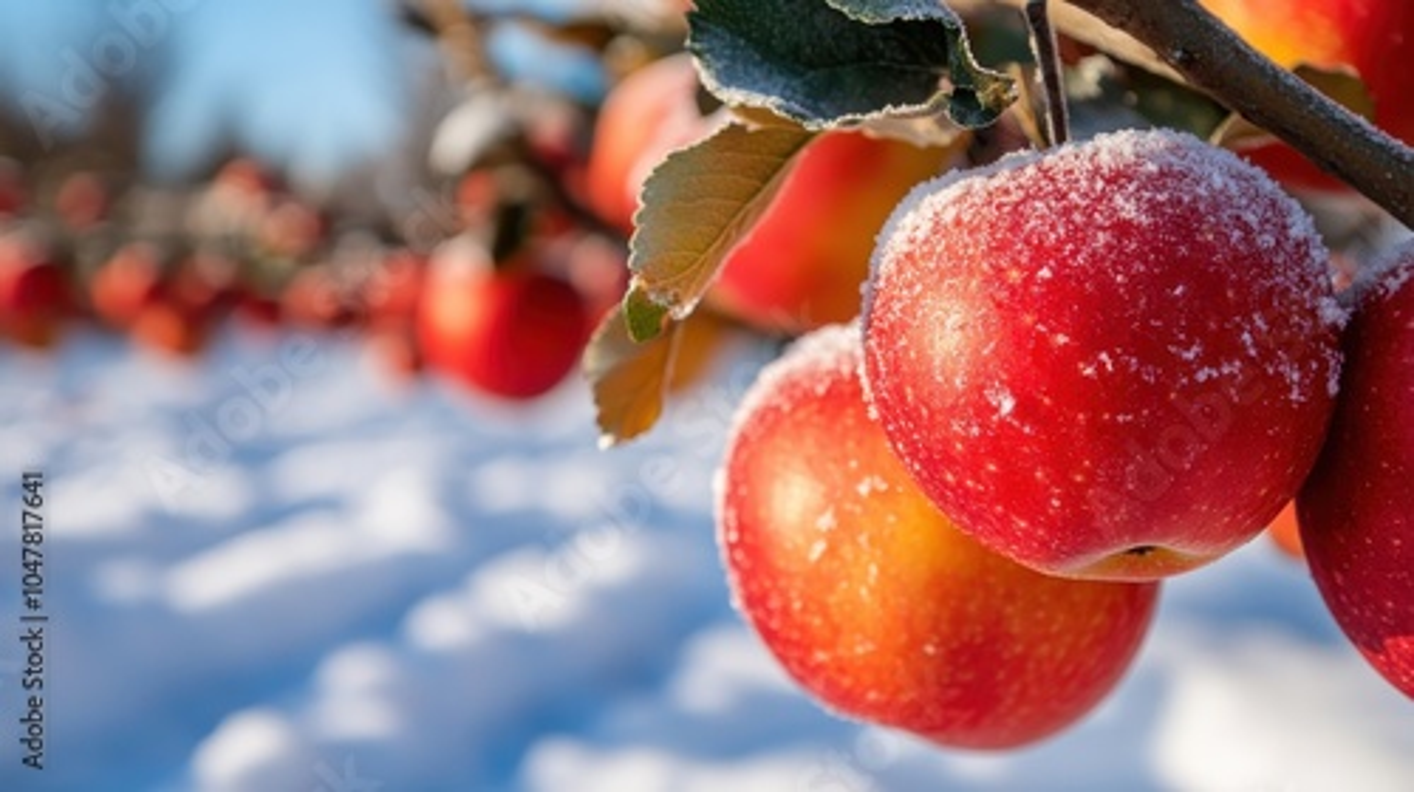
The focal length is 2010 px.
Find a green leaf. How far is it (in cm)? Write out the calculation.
Location: (699, 219)
Edge pixels: (626, 326), (776, 125)
Size in pixels = √((776 − 626)² + (326 − 125)²) = 251 px
Actual size ≈ 4.4 cm
Depth = focal length × actual size ÷ size in pixels = 2010 × 4.4 ÷ 251 = 35.2 cm
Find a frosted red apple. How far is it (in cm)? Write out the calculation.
Location: (1104, 354)
Edge pixels: (866, 332), (1336, 371)
Size in pixels = √((1336 − 866)² + (371 − 332)²) = 472 px
Actual size ≈ 7.4 cm
Depth = focal length × actual size ÷ size in pixels = 2010 × 7.4 ÷ 472 = 31.5 cm
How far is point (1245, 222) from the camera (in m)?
0.316
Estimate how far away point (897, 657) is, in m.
0.404
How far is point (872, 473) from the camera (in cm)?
39.4
